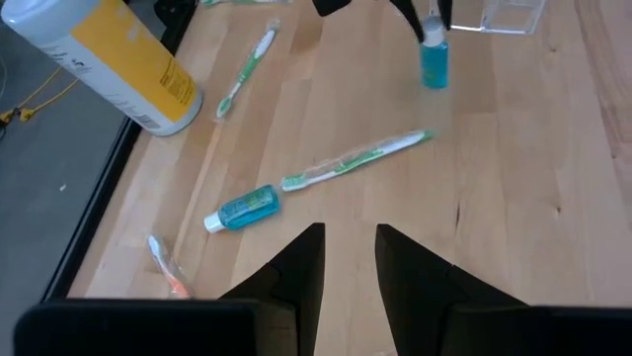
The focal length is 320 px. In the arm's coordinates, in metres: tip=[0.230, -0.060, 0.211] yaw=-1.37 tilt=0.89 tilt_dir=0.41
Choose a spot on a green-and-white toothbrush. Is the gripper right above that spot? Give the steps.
Green-and-white toothbrush: pixel (356, 161)
Going straight down, the gripper lands at: (389, 315)
Offset right in the image ≈ -0.020 m
Offset up in the image ≈ 0.167 m
Image right, in the arm's axes = (cos(yaw), sin(yaw)) = (cos(-1.37), sin(-1.37)) = (0.199, -0.980)
Image up, in the arm's axes = (-sin(yaw), cos(yaw)) = (0.980, 0.199)
Move = offset right · image right + offset up · image up = -0.020 · (0.199, -0.980) + 0.167 · (0.980, 0.199) = (0.160, 0.053) m
New position = tip + move = (0.230, -0.060) + (0.160, 0.053) = (0.390, -0.007) m
Distance to move = √(0.160² + 0.053²) = 0.169 m
Lined up (within 0.02 m)? 0.169 ≥ 0.02, so no
